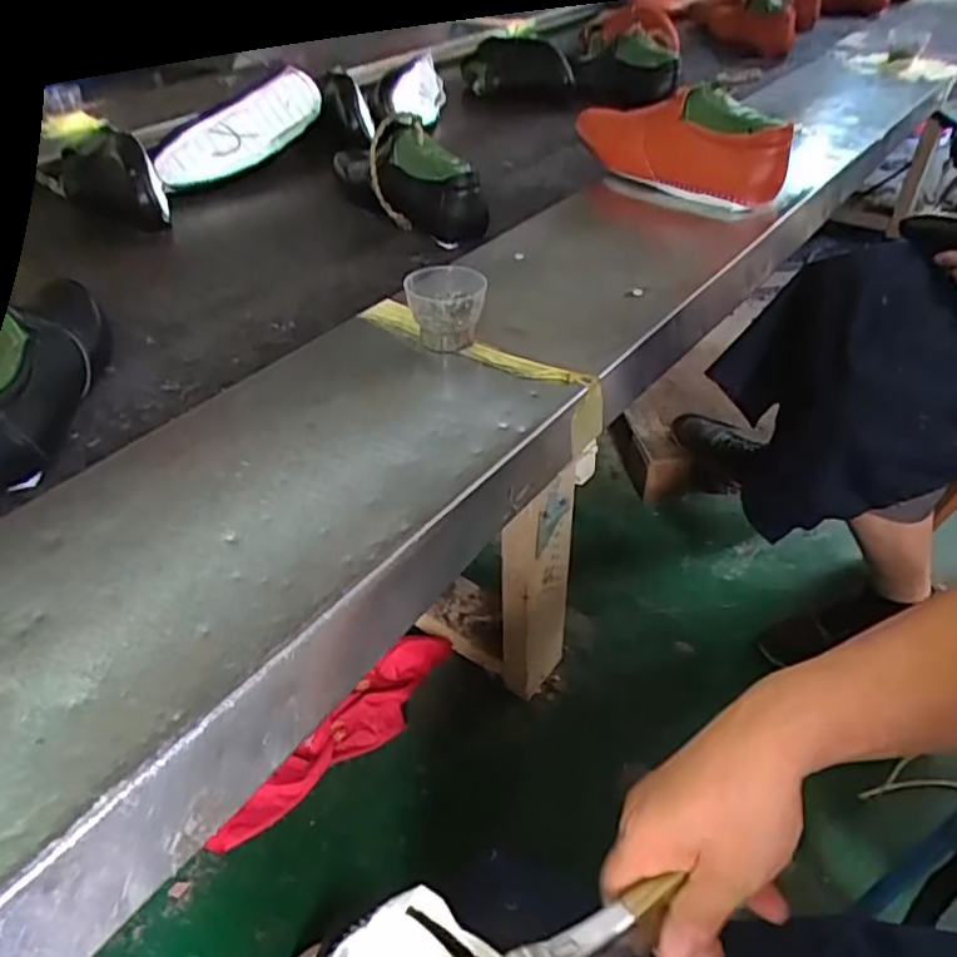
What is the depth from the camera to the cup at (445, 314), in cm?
58.2
